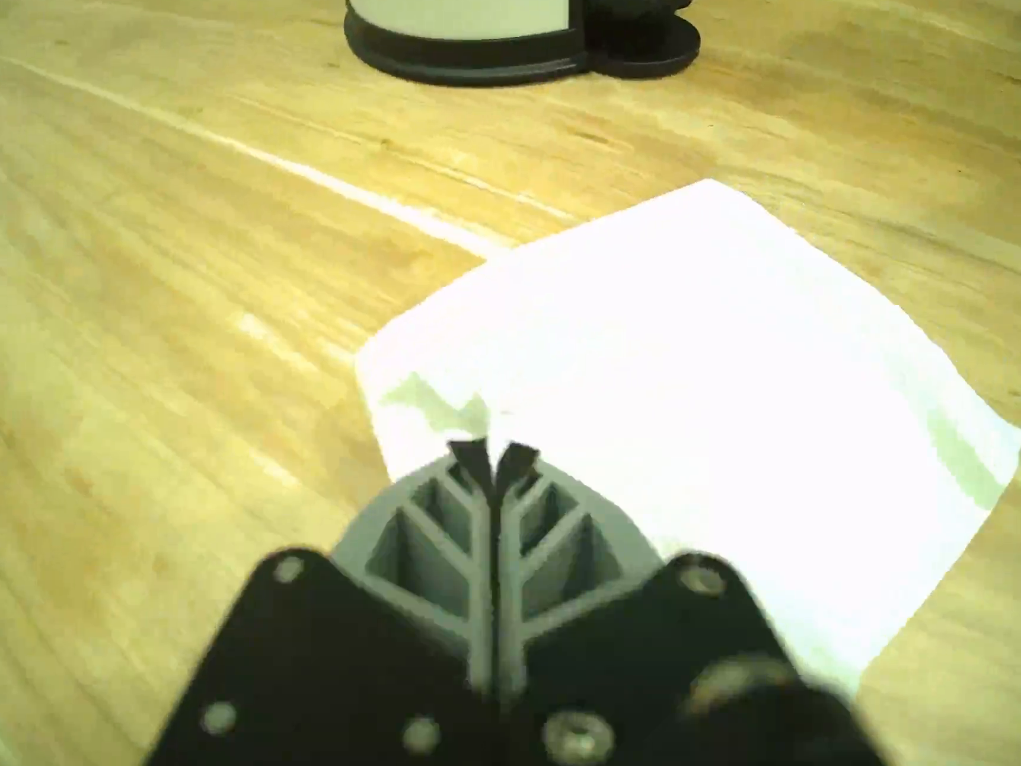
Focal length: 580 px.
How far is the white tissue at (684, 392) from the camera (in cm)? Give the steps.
Actual span ≈ 15.4 cm
Endpoints: (454, 282), (975, 532)
Span in pixels = √((975 − 454)² + (532 − 282)²) = 578 px
Depth = focal length × actual span ÷ span in pixels = 580 × 15.4 ÷ 578 = 15.5 cm
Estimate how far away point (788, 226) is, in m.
0.189
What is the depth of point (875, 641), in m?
0.110
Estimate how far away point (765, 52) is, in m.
0.264
